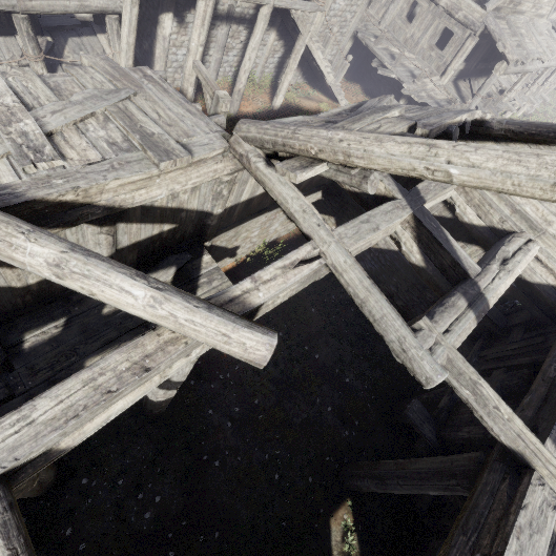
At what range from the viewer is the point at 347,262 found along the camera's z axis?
501 cm

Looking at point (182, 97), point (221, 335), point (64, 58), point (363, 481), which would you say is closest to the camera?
point (221, 335)

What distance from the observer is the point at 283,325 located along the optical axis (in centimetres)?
1030

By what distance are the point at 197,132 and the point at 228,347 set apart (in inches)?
141

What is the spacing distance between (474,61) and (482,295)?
18.6 m

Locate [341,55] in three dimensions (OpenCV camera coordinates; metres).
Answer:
(3.45, -12.30, 18.04)

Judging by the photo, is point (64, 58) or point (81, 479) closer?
point (81, 479)

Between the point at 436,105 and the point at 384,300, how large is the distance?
614 inches

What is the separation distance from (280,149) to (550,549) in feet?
19.5

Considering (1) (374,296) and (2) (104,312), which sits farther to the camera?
(2) (104,312)

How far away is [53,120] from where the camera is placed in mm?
4440

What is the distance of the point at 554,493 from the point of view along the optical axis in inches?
174

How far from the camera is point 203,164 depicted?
5.33 m

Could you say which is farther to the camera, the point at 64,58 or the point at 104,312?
the point at 64,58

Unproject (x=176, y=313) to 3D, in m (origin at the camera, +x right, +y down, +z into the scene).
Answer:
(-1.05, 0.36, 3.42)

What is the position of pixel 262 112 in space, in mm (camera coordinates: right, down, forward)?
(-750, -7705, 15224)

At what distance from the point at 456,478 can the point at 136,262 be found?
22.5 feet

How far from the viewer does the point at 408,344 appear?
15.6 ft

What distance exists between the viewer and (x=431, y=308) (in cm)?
547

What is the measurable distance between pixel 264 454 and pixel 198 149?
738 centimetres

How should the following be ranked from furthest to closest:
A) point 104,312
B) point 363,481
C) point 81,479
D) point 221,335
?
point 363,481 → point 81,479 → point 104,312 → point 221,335

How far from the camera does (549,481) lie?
462cm

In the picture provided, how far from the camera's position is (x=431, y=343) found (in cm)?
490
